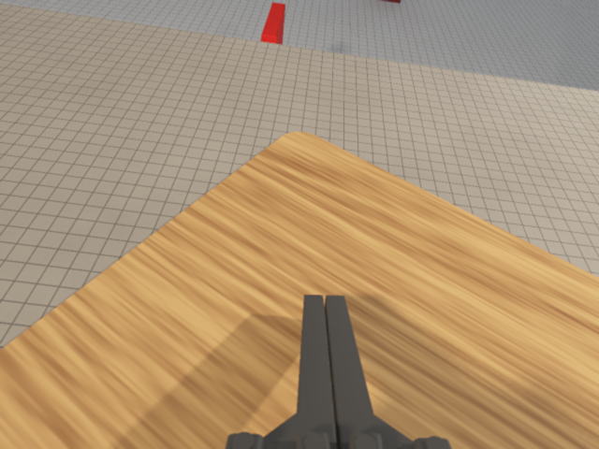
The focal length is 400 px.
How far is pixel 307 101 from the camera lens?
24.8 centimetres

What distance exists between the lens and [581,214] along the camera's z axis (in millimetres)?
206

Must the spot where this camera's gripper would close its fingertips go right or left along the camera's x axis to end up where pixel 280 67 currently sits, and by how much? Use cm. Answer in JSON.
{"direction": "left", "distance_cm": 2.2}

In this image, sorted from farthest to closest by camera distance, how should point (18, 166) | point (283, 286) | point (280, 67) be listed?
point (280, 67), point (18, 166), point (283, 286)

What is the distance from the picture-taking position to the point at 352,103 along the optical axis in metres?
0.253

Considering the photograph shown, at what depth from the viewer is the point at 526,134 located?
0.825 ft

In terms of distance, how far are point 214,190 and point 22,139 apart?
0.332 ft

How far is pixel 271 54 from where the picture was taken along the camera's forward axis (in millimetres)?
284

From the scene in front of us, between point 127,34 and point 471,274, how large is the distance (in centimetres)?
27.3

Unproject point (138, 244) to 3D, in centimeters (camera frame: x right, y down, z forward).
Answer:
(-6.6, 0.8, 16.3)

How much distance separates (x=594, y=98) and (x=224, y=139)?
10.87 inches

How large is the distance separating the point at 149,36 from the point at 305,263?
22.0 centimetres

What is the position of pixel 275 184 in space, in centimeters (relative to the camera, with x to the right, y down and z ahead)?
(-1.2, -1.9, 19.4)

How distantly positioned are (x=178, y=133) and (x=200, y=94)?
0.041 m

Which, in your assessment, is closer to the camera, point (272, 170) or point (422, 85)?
point (272, 170)

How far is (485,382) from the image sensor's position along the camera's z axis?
140 mm

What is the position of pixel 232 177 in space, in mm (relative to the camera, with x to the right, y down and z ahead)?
(-33, -23, 194)

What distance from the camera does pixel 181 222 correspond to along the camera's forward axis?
0.172 meters

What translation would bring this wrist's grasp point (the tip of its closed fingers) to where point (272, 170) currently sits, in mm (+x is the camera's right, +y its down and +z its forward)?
(-22, -57, 57)

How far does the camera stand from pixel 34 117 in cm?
20.9

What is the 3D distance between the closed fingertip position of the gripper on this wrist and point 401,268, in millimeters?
44

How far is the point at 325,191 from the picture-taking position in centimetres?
19.5

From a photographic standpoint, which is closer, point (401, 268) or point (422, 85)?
point (401, 268)

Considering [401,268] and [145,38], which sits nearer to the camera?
[401,268]

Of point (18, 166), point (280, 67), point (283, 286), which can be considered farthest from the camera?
point (280, 67)

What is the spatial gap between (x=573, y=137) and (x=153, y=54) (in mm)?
281
